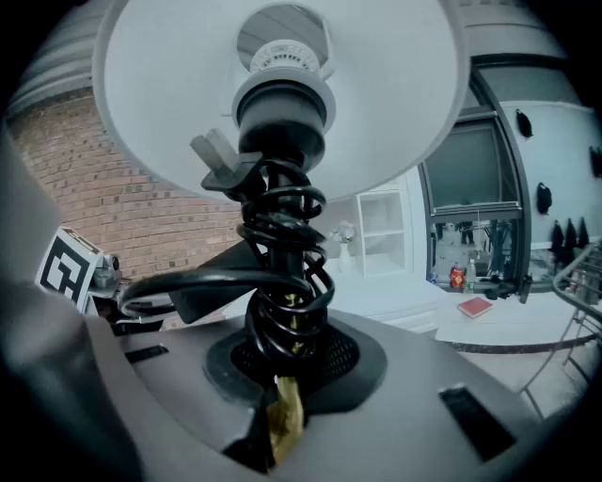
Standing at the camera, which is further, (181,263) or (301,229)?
(181,263)

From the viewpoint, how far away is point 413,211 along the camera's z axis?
0.74 metres

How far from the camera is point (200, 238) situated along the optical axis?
34.24 inches

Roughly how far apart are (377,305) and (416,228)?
0.59 metres

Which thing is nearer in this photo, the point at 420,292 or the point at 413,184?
the point at 420,292

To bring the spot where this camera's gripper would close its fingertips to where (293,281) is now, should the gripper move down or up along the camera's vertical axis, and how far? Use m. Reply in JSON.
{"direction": "up", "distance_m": 0.028}

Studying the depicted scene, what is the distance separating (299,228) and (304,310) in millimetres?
47

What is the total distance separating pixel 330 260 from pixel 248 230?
100.1 centimetres

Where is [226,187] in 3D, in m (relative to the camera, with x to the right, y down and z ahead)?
(-0.042, -0.028, 0.070)

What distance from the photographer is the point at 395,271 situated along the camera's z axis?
762 mm

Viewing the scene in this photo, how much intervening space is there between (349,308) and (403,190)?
2.371ft

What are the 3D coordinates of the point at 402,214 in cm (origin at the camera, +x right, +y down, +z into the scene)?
(58.4, -14.4, 72.6)

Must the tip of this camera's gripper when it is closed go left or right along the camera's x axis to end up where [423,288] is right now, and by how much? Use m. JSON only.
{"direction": "right", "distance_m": 0.581}

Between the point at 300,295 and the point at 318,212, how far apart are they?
54 mm

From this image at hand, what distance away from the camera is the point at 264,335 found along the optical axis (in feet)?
0.23

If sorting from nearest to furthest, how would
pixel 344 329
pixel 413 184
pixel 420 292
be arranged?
pixel 344 329 < pixel 420 292 < pixel 413 184

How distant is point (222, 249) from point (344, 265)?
88.5 cm

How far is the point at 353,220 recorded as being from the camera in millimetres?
931

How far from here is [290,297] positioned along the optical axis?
8.1 cm

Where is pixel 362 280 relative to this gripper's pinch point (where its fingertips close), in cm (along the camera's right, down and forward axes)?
(35.3, 18.4, 65.5)

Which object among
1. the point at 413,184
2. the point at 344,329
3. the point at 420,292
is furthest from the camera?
the point at 413,184

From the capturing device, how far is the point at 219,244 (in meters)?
0.96

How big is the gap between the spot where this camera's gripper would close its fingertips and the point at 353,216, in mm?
910

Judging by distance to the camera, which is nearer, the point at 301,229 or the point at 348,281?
the point at 301,229

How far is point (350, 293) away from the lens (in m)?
0.65

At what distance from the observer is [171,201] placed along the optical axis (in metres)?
0.73

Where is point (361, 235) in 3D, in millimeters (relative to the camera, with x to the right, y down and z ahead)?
(339, -17, 774)
